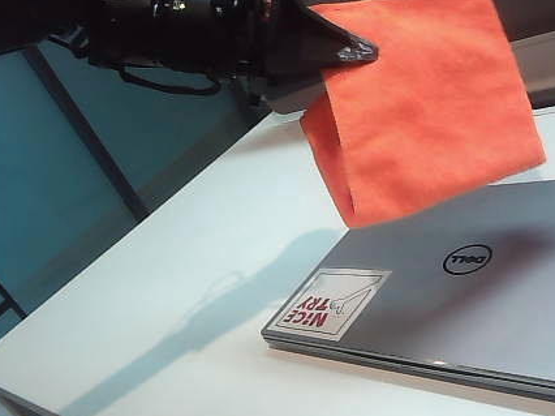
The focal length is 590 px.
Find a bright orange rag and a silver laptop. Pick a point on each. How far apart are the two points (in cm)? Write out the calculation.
Bright orange rag: pixel (414, 127), depth: about 41.6 cm
Silver laptop: pixel (547, 288), depth: about 42.0 cm
Gap across the image: about 14.7 cm
Depth gap = 42.0 - 41.6 = 0.4 cm
Distance = sqrt(gap across the image^2 + depth gap^2) = sqrt(14.7^2 + 0.4^2) = 14.7 cm
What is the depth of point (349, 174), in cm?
41.0
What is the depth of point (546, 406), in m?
0.367
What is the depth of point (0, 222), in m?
2.939
